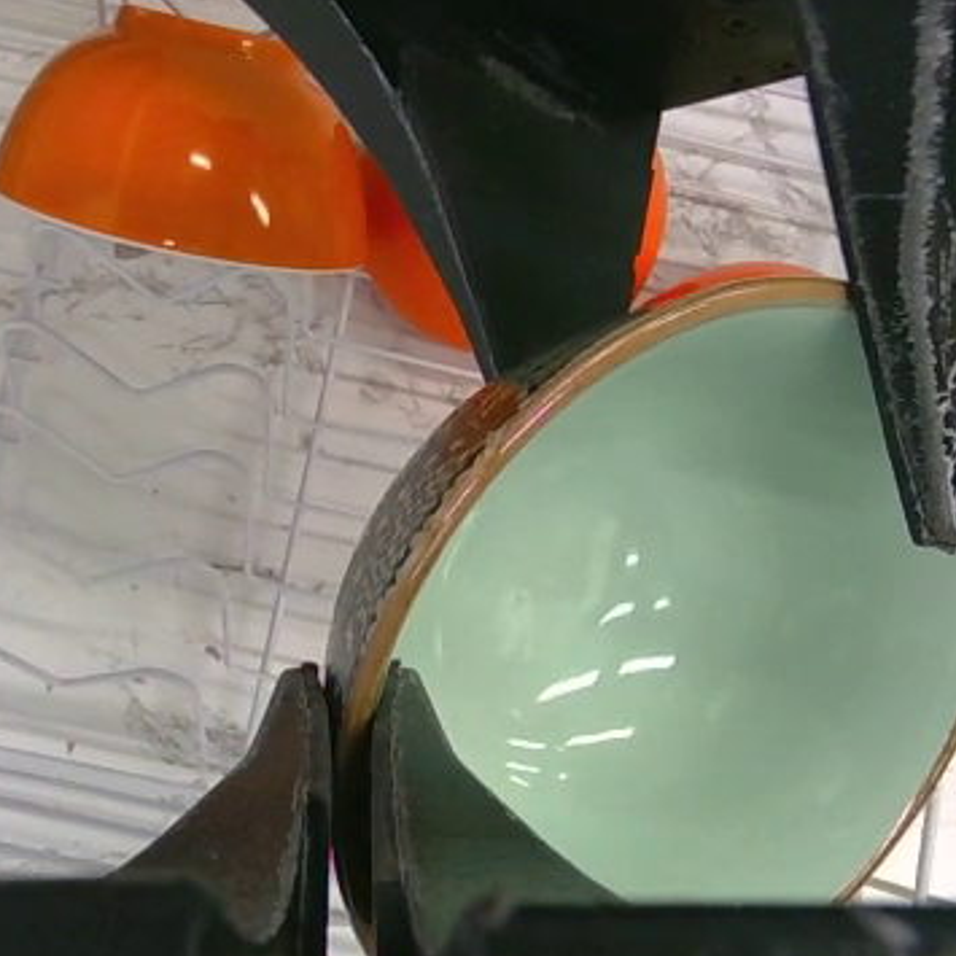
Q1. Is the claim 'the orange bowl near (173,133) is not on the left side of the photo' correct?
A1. No.

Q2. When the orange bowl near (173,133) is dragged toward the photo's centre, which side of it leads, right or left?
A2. Right.

